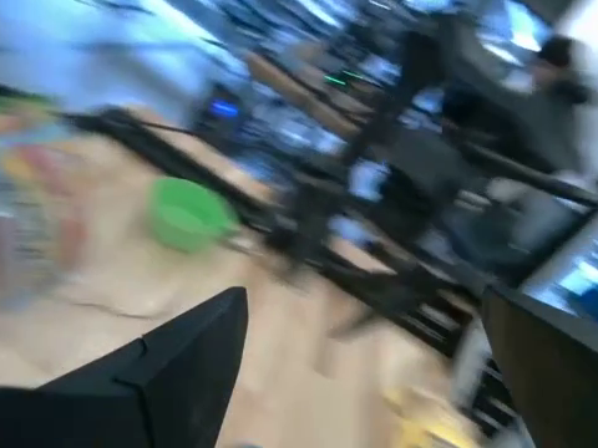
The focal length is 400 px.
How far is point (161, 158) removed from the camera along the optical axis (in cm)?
69.3

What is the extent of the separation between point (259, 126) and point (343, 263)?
91.58 inches

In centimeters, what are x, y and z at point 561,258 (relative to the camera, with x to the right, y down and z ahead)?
(41.5, 5.4, 60.0)

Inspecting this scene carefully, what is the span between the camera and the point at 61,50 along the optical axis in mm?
2790

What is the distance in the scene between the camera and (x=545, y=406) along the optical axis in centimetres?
7.5

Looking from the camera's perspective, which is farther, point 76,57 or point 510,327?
point 76,57

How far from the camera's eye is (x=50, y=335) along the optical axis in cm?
38.0

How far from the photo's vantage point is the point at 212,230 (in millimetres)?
561

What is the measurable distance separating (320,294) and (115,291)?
1.036ft

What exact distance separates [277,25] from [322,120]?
8.527ft

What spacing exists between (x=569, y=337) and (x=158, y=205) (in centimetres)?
52.6

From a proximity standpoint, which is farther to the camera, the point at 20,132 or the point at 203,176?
the point at 203,176

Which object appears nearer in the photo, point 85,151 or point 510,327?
point 510,327

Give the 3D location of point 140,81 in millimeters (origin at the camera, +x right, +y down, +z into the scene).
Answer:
(-1140, -1032, 3030)

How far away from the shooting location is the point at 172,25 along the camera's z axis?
14.018ft

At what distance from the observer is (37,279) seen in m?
0.391

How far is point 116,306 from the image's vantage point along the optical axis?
438 mm

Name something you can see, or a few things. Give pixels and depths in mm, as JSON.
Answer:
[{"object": "green bowl", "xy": [189, 212], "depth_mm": 618}]
